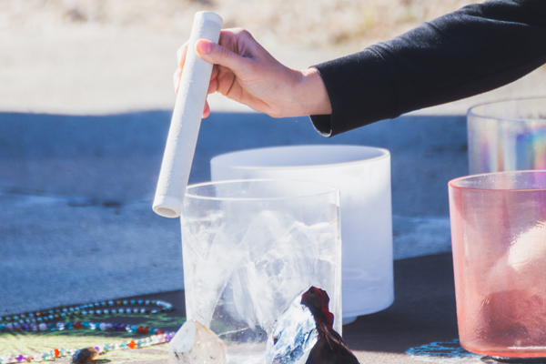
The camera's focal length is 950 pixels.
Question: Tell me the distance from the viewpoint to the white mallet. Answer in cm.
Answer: It's 100.2 cm away.

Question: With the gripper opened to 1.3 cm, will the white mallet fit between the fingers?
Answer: no

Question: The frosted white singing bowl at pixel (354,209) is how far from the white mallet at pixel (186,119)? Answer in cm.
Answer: Just about 35.2 cm.

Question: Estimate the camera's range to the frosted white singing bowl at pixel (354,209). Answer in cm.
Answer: Somewhere near 127.3 cm.

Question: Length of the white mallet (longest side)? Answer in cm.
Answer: 21.9 cm.

